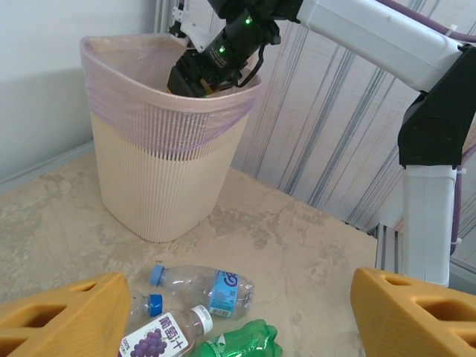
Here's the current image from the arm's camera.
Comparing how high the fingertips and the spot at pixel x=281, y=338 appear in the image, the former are higher.
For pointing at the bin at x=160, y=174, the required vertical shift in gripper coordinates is down.
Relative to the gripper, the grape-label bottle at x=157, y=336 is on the left.
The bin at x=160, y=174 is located 35.9 centimetres from the end effector's fingertips.
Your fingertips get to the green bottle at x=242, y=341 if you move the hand 0.7 centimetres right, 28.8 centimetres down and 17.5 centimetres forward.
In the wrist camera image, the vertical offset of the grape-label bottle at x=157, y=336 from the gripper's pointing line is 27.7 centimetres down.
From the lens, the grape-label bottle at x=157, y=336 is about 37.2 centimetres away.
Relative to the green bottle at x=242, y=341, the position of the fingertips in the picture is higher.
